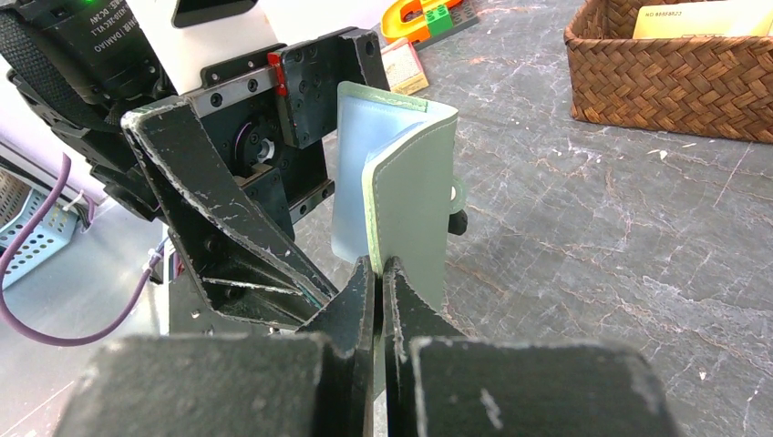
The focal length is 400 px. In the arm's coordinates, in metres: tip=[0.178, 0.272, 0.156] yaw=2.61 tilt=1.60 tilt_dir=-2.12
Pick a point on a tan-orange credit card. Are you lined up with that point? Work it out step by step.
Tan-orange credit card: at (658, 17)
Where the gripper would land if lowered straight down: (478, 384)
Gap right in the picture ≈ 0.200 m
Gap up in the picture ≈ 0.244 m
Picture right, in the arm's axes = (cos(yaw), sin(yaw)) = (cos(2.61), sin(2.61)) = (-0.862, 0.507)
Picture up, in the arm's axes = (-sin(yaw), cos(yaw)) = (-0.507, -0.862)
Move = gap right * picture right + gap up * picture up = 0.200 * (-0.862, 0.507) + 0.244 * (-0.507, -0.862) = (-0.296, -0.109) m
New position = tip + move = (0.178, 0.272) + (-0.296, -0.109) = (-0.118, 0.163) m
Length of the move = sqrt((-0.296)^2 + (-0.109)^2) = 0.315 m
Lined up (within 0.02 m)? 0.315 >= 0.02, so no
